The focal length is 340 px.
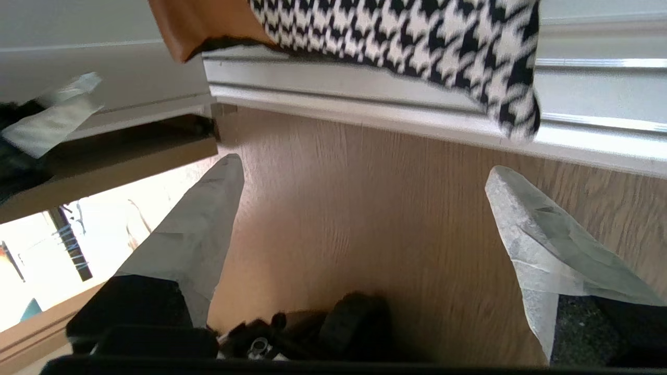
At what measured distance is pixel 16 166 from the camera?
0.904ft

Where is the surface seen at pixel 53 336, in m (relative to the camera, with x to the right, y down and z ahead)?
(-1.064, 0.562, 1.258)

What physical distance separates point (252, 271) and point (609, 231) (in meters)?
0.768

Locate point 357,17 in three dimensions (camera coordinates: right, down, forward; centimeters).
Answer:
(1.5, -11.7, 23.0)

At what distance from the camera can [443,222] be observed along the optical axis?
1.537 feet

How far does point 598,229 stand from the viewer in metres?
0.351

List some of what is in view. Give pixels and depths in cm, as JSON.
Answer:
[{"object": "light-brown board", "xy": [104, 161], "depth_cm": 61.5}]

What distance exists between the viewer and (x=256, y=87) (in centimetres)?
51.2

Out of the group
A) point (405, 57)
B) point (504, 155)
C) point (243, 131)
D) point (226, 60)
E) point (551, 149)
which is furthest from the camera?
point (243, 131)

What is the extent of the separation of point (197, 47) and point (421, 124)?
29.5 centimetres

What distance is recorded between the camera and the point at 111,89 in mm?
490

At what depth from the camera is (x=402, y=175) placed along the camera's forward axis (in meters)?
0.485

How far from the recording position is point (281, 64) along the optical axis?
460 mm

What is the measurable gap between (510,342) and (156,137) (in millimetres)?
734

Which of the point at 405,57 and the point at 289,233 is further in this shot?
the point at 289,233

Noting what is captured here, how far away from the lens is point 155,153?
0.667 metres

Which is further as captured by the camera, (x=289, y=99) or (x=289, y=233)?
(x=289, y=233)

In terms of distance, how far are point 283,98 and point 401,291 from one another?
36.8cm
